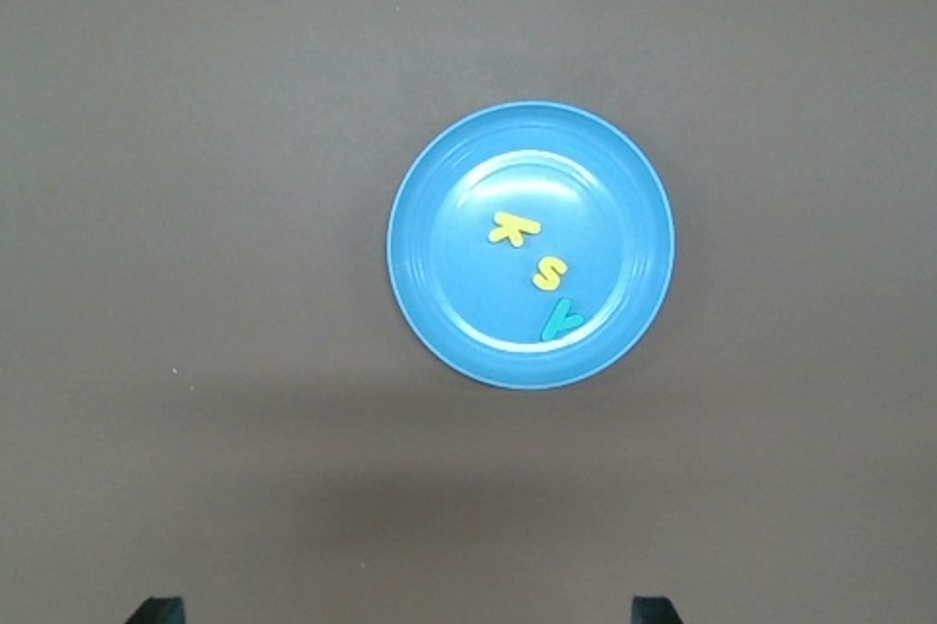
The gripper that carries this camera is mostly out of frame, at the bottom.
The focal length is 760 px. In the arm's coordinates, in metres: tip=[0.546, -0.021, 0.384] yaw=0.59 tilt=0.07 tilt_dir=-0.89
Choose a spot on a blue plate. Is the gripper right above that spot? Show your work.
Blue plate: at (619, 195)
Going straight down, the gripper lands at: (441, 334)
Gap right in the image ≈ 0.127 m
Gap up in the image ≈ 0.094 m
Image right, in the arm's axes = (cos(yaw), sin(yaw)) = (cos(0.59), sin(0.59)) = (0.831, 0.556)
Image up, in the arm's axes = (-sin(yaw), cos(yaw)) = (-0.556, 0.831)
Move = gap right · image right + gap up · image up = 0.127 · (0.831, 0.556) + 0.094 · (-0.556, 0.831) = (0.053, 0.149) m
Goal = tip + move = (0.546, -0.021) + (0.053, 0.149) = (0.599, 0.128) m
Distance to move = √(0.053² + 0.149²) = 0.158 m
Lined up (within 0.02 m)? 0.158 ≥ 0.02, so no
